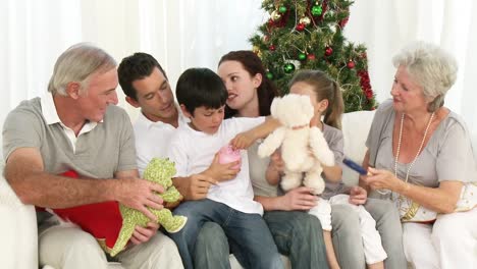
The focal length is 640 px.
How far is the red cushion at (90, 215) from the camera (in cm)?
213.9
